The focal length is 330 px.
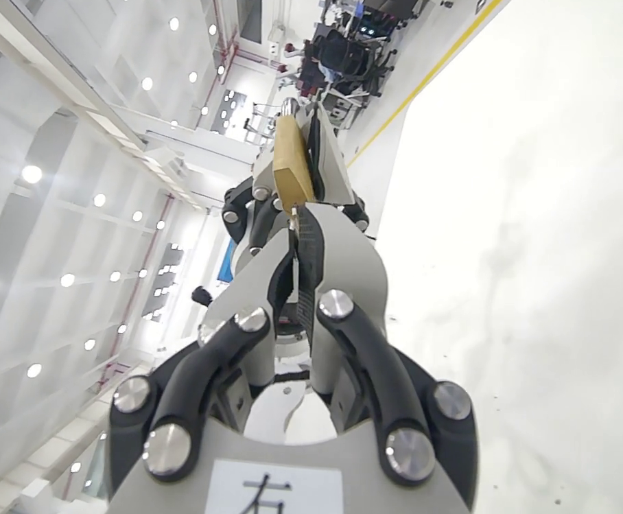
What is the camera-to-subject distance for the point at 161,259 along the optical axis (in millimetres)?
6099

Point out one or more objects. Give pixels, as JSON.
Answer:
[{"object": "key", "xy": [293, 222]}]

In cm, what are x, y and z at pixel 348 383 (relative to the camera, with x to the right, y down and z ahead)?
(0.9, 3.0, 8.4)

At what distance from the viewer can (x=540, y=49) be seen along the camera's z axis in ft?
1.016

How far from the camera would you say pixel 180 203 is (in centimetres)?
614.7

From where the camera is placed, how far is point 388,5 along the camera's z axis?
9.578 feet

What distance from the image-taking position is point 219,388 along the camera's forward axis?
7.5 cm

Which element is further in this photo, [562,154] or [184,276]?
[184,276]

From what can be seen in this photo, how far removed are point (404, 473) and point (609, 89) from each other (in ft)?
1.013

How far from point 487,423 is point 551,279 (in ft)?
0.416

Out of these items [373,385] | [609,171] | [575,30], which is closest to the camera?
[373,385]

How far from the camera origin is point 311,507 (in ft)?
0.174

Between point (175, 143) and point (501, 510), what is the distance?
5.099 m

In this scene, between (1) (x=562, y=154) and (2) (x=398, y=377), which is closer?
(2) (x=398, y=377)

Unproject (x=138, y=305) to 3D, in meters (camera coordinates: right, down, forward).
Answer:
(-3.235, 0.909, 6.024)

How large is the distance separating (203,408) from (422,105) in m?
0.620

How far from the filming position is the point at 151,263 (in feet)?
19.900

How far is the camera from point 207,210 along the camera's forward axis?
6.216m
